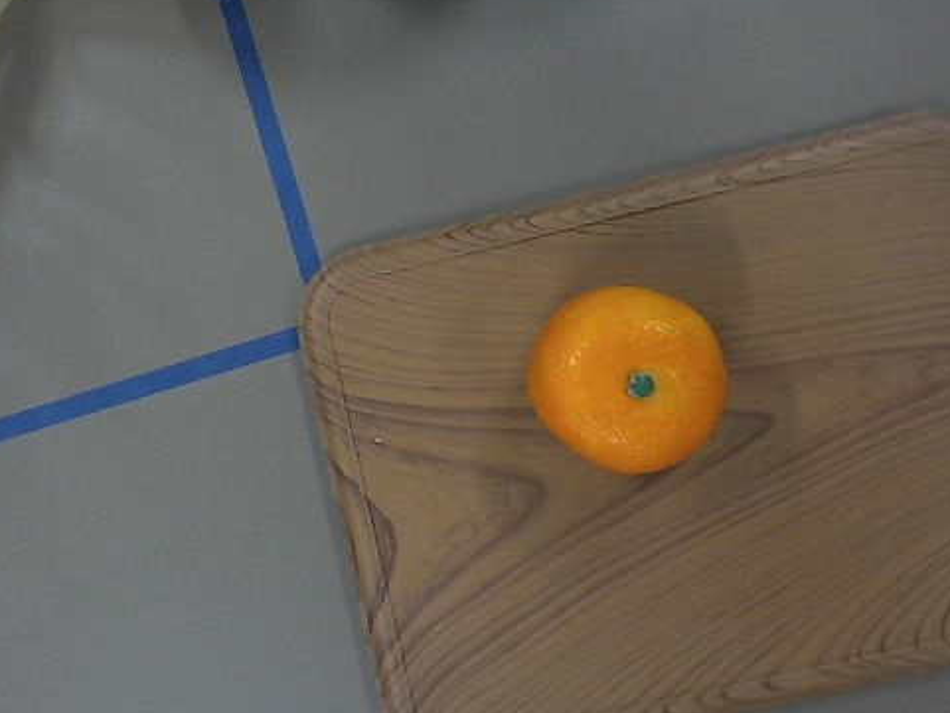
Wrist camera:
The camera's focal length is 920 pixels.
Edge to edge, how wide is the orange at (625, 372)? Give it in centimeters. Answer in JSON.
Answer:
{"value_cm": 6.9}
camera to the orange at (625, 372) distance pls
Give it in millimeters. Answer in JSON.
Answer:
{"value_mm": 329}
